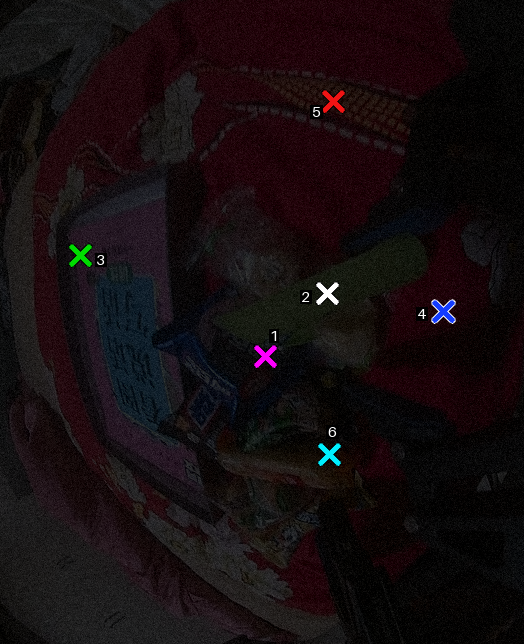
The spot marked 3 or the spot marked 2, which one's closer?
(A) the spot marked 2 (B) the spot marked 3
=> (A) the spot marked 2
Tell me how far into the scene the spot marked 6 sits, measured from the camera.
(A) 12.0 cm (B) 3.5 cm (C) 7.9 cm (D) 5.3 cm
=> (A) 12.0 cm
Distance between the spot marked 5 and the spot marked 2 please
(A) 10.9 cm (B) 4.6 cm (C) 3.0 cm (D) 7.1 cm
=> (A) 10.9 cm
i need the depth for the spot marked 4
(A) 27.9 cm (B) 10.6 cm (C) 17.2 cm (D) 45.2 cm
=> (B) 10.6 cm
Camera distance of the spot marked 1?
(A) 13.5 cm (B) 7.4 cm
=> (A) 13.5 cm
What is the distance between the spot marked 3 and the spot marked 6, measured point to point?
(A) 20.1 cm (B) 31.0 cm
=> (B) 31.0 cm
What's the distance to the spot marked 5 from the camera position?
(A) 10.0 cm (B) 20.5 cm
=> (A) 10.0 cm
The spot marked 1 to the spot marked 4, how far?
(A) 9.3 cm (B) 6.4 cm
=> (A) 9.3 cm
